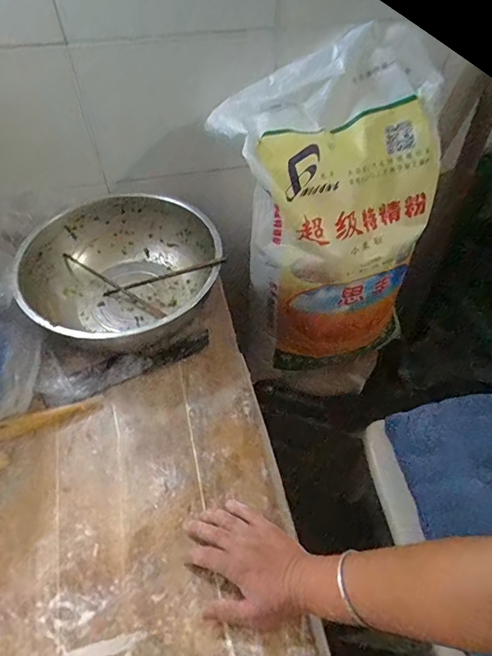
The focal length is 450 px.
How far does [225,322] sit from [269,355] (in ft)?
1.153

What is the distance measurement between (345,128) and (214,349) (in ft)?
1.473

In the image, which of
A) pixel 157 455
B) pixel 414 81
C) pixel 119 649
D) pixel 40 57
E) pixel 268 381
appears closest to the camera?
pixel 119 649

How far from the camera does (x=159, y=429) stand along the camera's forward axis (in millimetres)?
620

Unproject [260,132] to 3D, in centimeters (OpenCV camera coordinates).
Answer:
(2.5, -33.0, 75.1)

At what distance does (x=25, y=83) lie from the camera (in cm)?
73.9

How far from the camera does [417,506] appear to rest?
0.805 m

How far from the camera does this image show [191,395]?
0.652 meters

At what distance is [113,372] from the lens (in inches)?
26.28

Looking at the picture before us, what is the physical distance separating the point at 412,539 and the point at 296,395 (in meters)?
0.427

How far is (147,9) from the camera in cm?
73.9

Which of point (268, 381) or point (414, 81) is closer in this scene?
point (414, 81)

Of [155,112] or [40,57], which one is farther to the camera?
[155,112]

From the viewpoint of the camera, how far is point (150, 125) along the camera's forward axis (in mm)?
874

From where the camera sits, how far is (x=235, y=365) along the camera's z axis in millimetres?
686

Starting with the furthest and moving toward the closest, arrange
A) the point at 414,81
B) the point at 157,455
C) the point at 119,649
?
the point at 414,81
the point at 157,455
the point at 119,649

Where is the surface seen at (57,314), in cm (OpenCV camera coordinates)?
(-30.1, -2.2, 71.3)

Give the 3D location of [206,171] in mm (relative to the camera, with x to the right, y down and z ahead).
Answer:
(-78, -305, 869)

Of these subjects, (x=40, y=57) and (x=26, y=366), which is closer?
(x=26, y=366)

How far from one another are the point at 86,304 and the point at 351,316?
1.707 feet

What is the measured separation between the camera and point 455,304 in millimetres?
1015

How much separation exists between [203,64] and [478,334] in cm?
84.6

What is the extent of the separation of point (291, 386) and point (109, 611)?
0.692 metres
